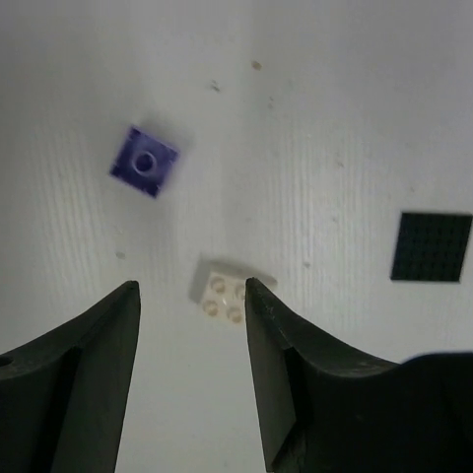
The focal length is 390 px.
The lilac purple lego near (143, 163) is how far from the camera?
roughly 8.7 inches

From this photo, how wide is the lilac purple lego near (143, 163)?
roughly 1.1 inches

